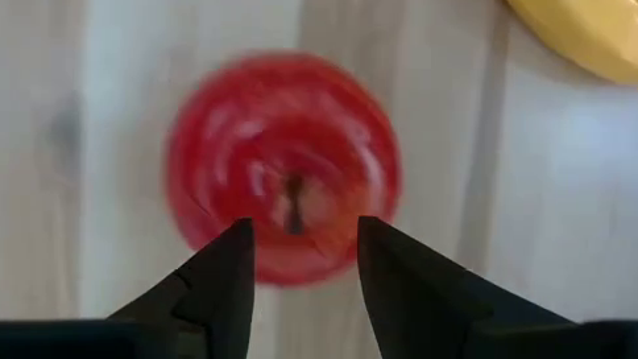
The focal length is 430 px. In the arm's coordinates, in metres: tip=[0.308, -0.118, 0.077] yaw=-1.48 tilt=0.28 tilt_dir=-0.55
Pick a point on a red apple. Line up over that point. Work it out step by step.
Red apple: pixel (282, 165)
Where the gripper would land: (289, 218)
Gap right in the picture ≈ -0.002 m
Gap up in the picture ≈ 0.016 m
Picture right, in the arm's axes = (cos(yaw), sin(yaw)) = (cos(-1.48), sin(-1.48)) = (0.091, -0.996)
Picture up, in the arm's axes = (-sin(yaw), cos(yaw)) = (0.996, 0.091)
Move = gap right * picture right + gap up * picture up = -0.002 * (0.091, -0.996) + 0.016 * (0.996, 0.091) = (0.016, 0.003) m
Target = tip + move = (0.308, -0.118) + (0.016, 0.003) = (0.324, -0.115) m
Distance to move = sqrt(0.016^2 + 0.003^2) = 0.016 m
Lined up already (within 0.02 m)? 0.016 < 0.02, so yes
